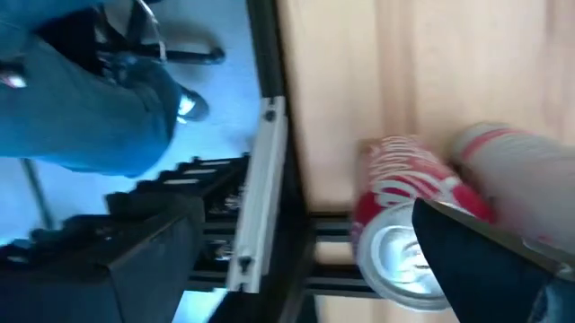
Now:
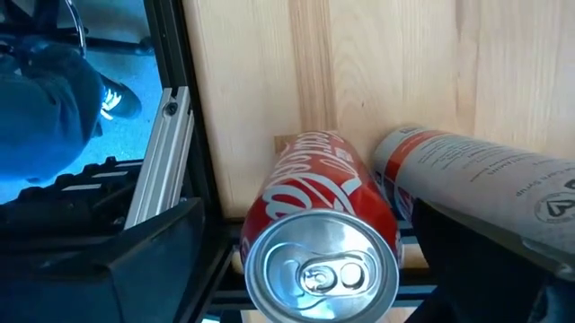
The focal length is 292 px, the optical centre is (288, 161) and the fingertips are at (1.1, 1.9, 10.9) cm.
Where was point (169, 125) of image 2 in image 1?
[268, 130]
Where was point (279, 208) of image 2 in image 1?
[388, 198]
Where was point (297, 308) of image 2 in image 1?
[401, 282]
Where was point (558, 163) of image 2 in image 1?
out of view
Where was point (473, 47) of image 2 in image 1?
[564, 51]
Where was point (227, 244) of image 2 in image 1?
[313, 235]
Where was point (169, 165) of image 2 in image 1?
[272, 167]
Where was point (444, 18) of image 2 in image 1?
[533, 24]
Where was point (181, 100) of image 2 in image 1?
[278, 108]
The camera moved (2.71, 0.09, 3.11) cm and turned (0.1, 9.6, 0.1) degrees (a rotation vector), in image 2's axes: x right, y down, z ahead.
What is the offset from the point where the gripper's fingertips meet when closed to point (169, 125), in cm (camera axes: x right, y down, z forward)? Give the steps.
Match in image 1: (268, 130)
Lens distortion: small
With the camera's turn undone = (268, 130) rotated by (-0.1, -9.6, -0.1) degrees = (218, 130)
Parallax in x = 218 - 169 = 49 px
Pixels from centre = 218 - 288 = -70 px
Depth = (focal length × move right - pixels from centre × move ahead) / parallax = (292 × 2.71 - (-70) × 3.11) / 49 = (791.32 - (-217.7)) / 49 = 1009.02 / 49 = 20.6 cm
Right of the camera = (x - centre x) × depth / focal length = (169 - 288) × 20.6 / 292 = -8.4 cm
Down from the camera = (y - centre y) × depth / focal length = (125 - 161) × 20.6 / 292 = -2.5 cm
From the fingertips = (right, down, depth) - fingertips = (-8.4, -2.5, 20.6) - (1.1, 1.9, 10.9) = (-9.5, -4.4, 9.7) cm
Between the fingers? no
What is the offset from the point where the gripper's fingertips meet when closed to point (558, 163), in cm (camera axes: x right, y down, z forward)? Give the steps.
Match in image 1: out of view, so can't triangulate
Estimated depth ≈ 9.2 cm
Right of the camera = (x - centre x) × depth / focal length = (558 - 288) × 9.2 / 292 = 8.5 cm
Down from the camera = (y - centre y) × depth / focal length = (163 - 161) × 9.2 / 292 = 0.1 cm
From the fingertips = (right, down, depth) - fingertips = (8.5, 0.1, 9.2) - (1.1, 1.9, 10.9) = (7.4, -1.8, -1.7) cm
Between the fingers? no
